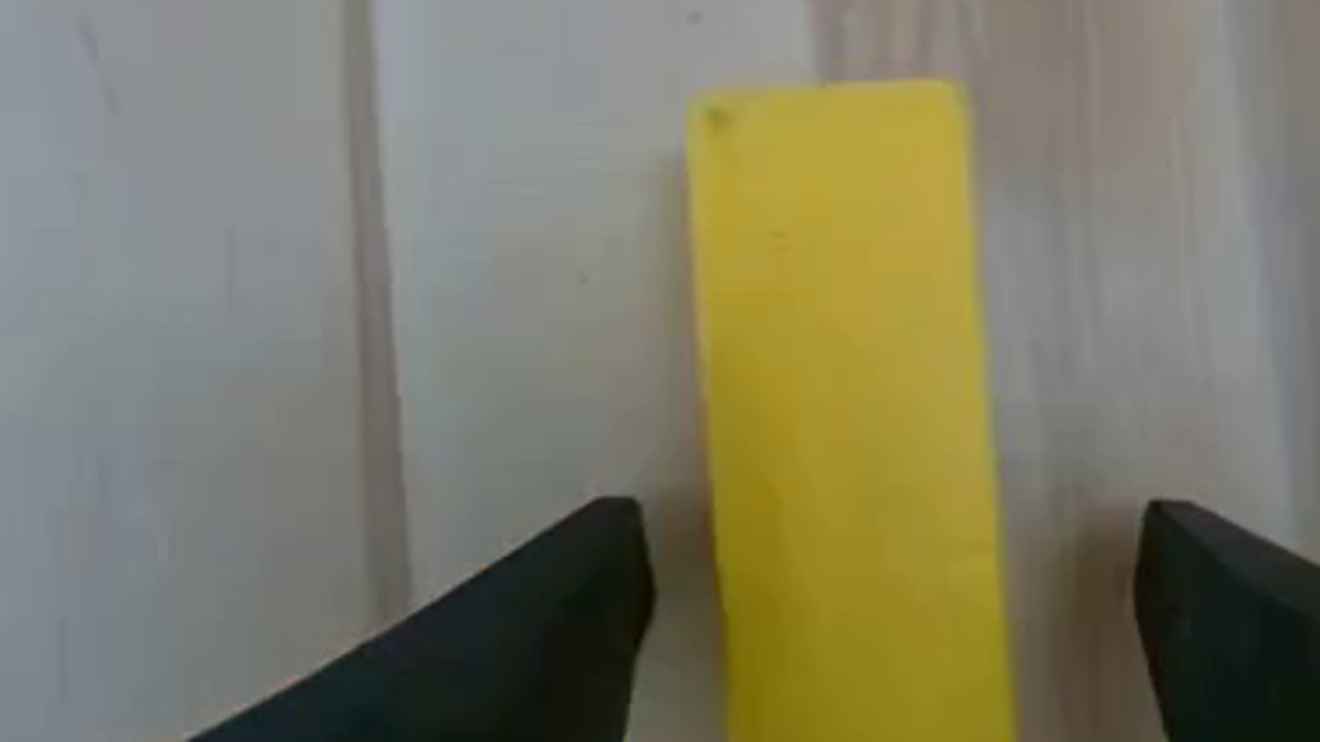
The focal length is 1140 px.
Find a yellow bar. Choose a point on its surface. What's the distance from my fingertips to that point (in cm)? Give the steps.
Where the fingertips would meet: pixel (893, 552), depth ≈ 10.9 cm
Yellow bar: pixel (842, 428), depth ≈ 9.3 cm
Ahead = object depth − fingertip depth = 9.3 − 10.9 = -1.6 cm
Right of the fingertips ≈ -0.6 cm
Down from the fingertips ≈ -1.3 cm
Total distance = √(ahead² + right² + down²) = √((-1.6)² + (-0.6)² + (-1.3)²) = 2.1 cm
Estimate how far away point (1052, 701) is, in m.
0.107
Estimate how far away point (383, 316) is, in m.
0.105
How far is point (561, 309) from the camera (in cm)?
10.7
